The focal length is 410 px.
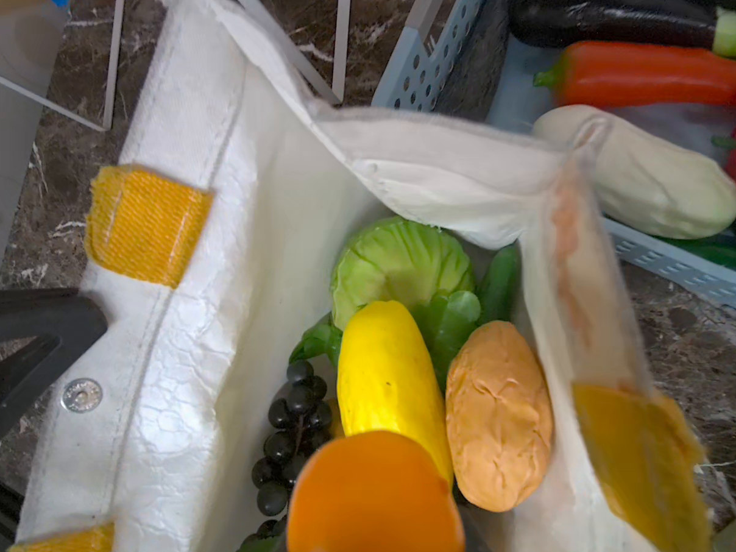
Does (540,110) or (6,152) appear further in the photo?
(6,152)

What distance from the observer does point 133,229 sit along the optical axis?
158mm

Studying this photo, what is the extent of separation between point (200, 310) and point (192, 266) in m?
0.02

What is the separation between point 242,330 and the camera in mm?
199

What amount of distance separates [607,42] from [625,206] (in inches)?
4.48

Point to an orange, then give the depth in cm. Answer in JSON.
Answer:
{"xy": [376, 525], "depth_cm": 6.6}

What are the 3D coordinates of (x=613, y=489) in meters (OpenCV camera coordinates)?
(0.064, 0.052, 0.102)

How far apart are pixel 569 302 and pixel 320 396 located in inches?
8.05

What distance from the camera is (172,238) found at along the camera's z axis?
16.3 cm

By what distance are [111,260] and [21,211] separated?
49.0 centimetres

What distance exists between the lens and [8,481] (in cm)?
47.6

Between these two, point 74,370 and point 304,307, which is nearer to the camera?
point 74,370

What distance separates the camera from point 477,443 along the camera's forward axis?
0.18m

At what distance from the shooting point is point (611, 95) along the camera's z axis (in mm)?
274

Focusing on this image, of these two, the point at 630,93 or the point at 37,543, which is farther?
the point at 630,93

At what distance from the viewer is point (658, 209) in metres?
0.24

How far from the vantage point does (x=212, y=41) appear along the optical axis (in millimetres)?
145

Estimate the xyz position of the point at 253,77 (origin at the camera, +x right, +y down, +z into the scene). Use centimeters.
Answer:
(-4.2, -6.8, 15.8)
